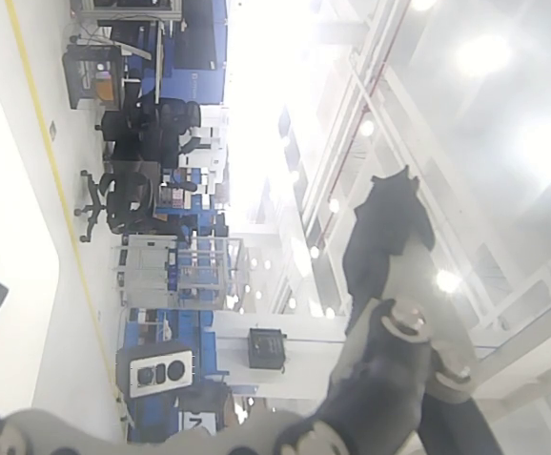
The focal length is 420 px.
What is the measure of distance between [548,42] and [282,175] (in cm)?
375.5

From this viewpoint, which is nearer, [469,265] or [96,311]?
[96,311]

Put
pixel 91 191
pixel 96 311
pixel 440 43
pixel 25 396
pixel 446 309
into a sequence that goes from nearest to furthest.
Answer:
1. pixel 446 309
2. pixel 25 396
3. pixel 91 191
4. pixel 96 311
5. pixel 440 43

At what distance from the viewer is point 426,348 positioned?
9.7cm

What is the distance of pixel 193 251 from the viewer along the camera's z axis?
6.158 meters

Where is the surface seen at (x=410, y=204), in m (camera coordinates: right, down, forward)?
(0.032, -0.007, 0.124)

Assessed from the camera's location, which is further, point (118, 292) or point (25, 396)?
point (118, 292)

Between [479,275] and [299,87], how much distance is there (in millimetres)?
3520

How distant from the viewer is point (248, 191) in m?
7.049

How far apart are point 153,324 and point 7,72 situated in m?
4.710

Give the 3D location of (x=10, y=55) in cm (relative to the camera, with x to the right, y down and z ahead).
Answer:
(-136.4, -88.1, 182.5)

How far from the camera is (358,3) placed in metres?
6.261

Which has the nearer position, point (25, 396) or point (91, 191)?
point (25, 396)

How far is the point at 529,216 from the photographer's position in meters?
4.705

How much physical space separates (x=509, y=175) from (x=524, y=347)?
5.281ft

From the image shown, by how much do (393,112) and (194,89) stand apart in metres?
3.036

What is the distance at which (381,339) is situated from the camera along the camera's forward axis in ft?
0.317

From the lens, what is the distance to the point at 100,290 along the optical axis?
4.585 metres

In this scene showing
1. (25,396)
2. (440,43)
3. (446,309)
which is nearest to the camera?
(446,309)

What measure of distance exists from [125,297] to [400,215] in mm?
6201

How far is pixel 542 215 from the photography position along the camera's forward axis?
15.032ft

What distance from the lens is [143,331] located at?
590.6cm

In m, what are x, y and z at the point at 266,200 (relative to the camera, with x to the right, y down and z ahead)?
(-0.254, -0.487, 7.218)
